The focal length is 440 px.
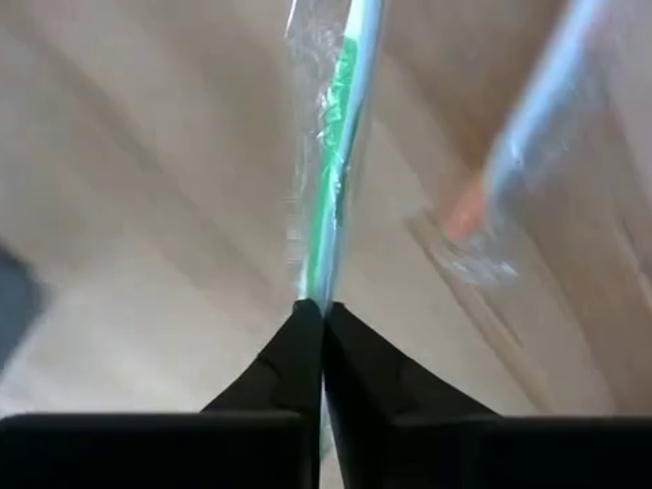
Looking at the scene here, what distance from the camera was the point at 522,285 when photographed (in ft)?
0.54

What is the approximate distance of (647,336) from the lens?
17.6 centimetres

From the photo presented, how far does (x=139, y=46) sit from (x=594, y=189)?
14.6 cm

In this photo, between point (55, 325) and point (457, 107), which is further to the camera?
point (55, 325)

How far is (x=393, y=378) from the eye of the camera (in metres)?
0.07

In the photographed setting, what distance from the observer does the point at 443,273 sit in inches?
6.39

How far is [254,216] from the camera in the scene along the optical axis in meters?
0.15

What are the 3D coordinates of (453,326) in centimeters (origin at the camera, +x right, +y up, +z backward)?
(4.9, -3.2, -17.5)

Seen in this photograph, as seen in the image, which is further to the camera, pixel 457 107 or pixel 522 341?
pixel 522 341

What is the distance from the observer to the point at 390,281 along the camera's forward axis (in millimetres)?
164

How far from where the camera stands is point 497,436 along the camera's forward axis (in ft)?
0.13

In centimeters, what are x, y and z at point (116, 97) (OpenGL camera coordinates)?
(-6.5, 4.5, -13.1)

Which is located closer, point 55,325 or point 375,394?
point 375,394

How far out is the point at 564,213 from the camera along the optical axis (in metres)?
0.15

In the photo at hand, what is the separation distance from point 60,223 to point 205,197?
5.7 cm

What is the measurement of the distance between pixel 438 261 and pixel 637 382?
0.10 m

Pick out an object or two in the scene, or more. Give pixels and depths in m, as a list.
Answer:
- green-and-white toothbrush (330, 163): 0.142 m

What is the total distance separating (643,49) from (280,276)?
127 mm
